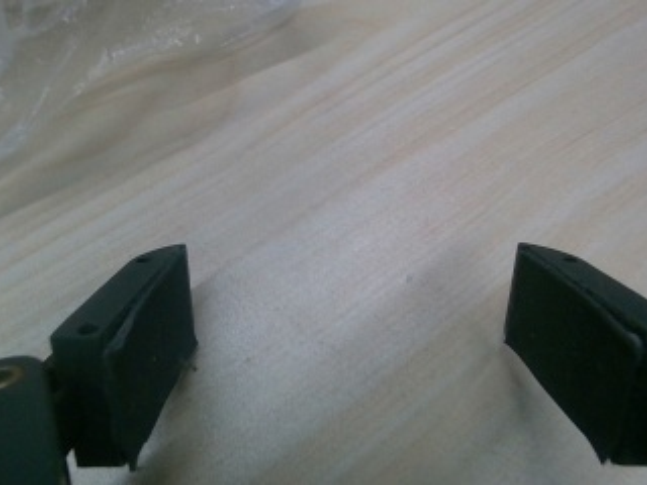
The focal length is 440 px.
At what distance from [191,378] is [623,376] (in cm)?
8.4

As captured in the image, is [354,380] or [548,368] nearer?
[548,368]

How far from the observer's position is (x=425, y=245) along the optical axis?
123 mm

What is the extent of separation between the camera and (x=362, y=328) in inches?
4.37

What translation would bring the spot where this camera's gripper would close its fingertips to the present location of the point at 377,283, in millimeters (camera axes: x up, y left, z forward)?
(-3, -9, 3)

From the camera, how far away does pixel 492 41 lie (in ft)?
0.534

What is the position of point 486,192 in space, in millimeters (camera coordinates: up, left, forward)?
(15, -49, 134)

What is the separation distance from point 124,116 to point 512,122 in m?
0.124

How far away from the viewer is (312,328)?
109mm

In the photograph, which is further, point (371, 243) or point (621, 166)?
point (621, 166)

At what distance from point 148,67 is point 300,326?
0.099 metres

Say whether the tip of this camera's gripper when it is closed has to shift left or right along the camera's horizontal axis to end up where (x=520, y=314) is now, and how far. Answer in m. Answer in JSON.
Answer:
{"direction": "right", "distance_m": 0.035}

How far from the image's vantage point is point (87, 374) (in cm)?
6.1

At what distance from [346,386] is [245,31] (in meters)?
0.122

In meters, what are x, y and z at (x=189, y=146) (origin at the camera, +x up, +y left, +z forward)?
(0.028, 0.040, 0.129)

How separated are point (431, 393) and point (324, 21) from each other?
129 mm

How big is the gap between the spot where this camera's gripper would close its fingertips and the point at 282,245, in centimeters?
1.8

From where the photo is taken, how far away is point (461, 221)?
0.129 metres

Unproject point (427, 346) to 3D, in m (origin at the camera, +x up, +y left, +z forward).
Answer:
(-0.026, -0.026, 0.111)

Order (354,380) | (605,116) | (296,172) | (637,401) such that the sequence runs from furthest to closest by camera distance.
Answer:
1. (605,116)
2. (296,172)
3. (354,380)
4. (637,401)

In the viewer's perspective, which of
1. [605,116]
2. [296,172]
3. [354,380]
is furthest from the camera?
[605,116]

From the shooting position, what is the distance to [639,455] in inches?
2.68

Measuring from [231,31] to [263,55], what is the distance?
1.5cm

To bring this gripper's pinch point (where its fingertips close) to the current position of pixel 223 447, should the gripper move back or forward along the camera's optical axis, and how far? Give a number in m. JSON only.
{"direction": "back", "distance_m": 0.018}

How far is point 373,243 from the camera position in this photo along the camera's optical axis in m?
0.122

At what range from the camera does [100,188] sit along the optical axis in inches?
4.70
